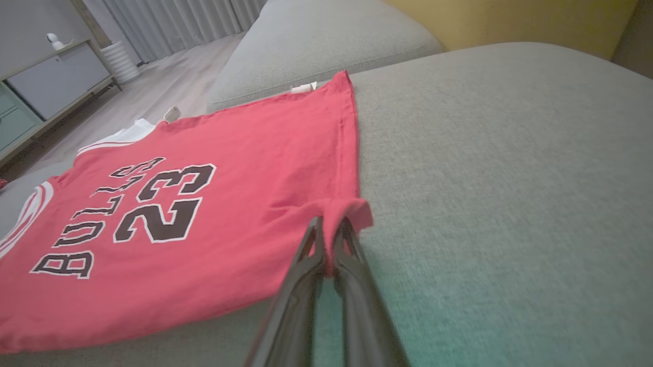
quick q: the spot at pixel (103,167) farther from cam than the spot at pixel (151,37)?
No
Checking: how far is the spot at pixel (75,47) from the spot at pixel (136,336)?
roughly 3.097 m
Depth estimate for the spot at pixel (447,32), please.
Roughly 0.519 m.
